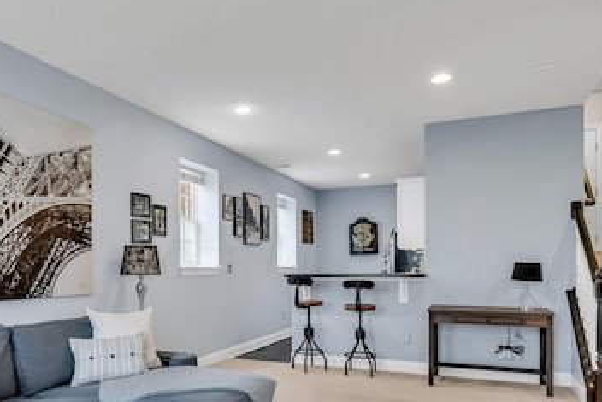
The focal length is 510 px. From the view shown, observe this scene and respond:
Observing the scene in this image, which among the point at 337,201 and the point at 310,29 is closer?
the point at 310,29

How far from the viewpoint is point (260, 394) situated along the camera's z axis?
312 cm

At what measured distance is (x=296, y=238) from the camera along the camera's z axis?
8.91 metres

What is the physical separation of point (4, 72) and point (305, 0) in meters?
2.04

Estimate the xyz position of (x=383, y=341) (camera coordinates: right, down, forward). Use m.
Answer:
(0.90, 1.57, 5.69)

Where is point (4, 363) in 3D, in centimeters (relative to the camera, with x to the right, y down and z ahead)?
(-176, 96, 277)

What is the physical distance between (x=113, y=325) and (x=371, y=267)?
277 inches

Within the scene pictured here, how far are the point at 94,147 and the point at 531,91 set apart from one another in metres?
3.74

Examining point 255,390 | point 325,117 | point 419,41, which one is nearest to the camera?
point 255,390

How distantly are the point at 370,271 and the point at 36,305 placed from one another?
7.18m

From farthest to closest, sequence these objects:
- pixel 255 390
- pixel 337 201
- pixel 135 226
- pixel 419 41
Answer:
pixel 337 201 → pixel 135 226 → pixel 419 41 → pixel 255 390

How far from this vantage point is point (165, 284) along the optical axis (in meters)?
4.90

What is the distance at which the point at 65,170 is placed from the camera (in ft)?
12.3

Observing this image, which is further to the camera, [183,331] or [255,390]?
[183,331]

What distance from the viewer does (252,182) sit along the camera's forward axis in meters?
7.17

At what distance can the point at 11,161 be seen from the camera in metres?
3.30

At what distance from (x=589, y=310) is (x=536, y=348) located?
0.78 m

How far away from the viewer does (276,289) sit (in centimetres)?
783

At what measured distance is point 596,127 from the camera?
7.26 meters

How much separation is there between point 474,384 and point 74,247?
3.98m

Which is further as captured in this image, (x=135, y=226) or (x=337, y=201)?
(x=337, y=201)

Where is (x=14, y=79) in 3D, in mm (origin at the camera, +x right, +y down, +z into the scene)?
(-1969, -826, 3431)

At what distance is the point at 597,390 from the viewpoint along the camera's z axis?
4.13m
